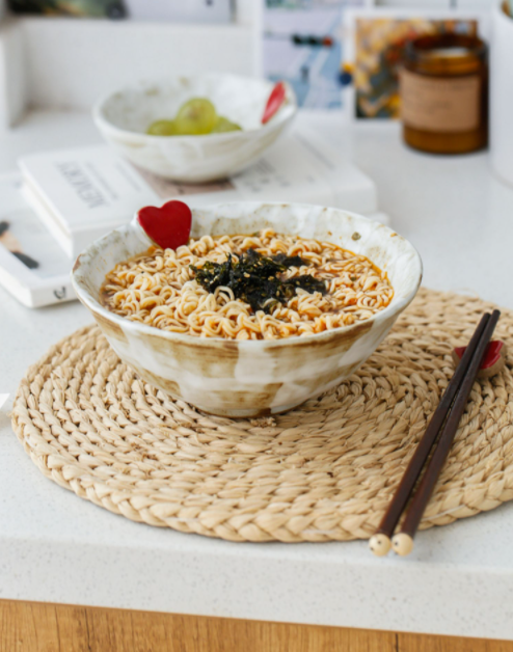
For this image, determine the depth of the chopstick pair located at (425, 445). A rough figure will do. Don't use digits.
Answer: sixty-six centimetres
How distant is the ceramic bowl located at (252, 360) from the chopstick pair located at (425, 445)? A rough figure will do. Don't use digits.
Answer: ten centimetres
What is the depth value of the noodle located at (232, 316)? A rough figure will do. Don't use digits.
Answer: sixty-nine centimetres
Work out how far the ceramic bowl located at (252, 360) is from the camera's viewpoint. A rough figure will do. Don't use digits.
Answer: sixty-four centimetres
What's the z-distance of the wooden chopstick located at (423, 450) from the camera? A rough figure will do. Don't use digits.
Answer: sixty-five centimetres
Of the two, point (423, 492) and point (436, 365), which one is farther back?
Answer: point (436, 365)
